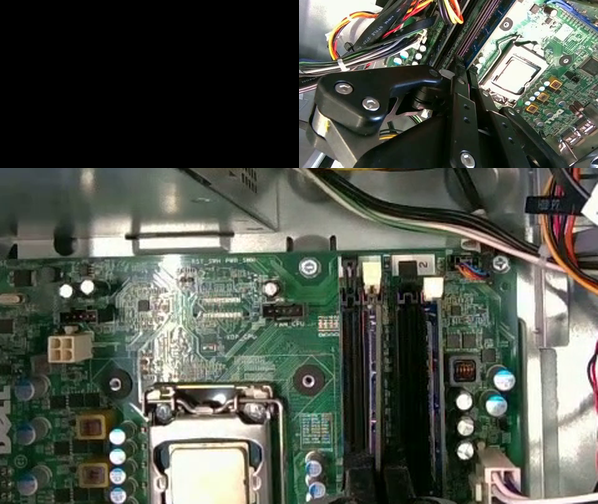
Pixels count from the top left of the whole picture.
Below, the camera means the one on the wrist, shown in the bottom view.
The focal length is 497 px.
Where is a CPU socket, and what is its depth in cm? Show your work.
Position in the image: (206, 479)
Edges: (150, 467), (284, 460)
Span in the image = sqrt((284 - 150)^2 + (467 - 460)^2) = 134 px
Actual span: about 5.0 cm
Depth = focal length * actual span / span in the image = 497 * 5.0 / 134 = 18.5 cm
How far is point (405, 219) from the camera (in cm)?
18.8
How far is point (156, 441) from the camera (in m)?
0.183
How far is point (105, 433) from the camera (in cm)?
18.2
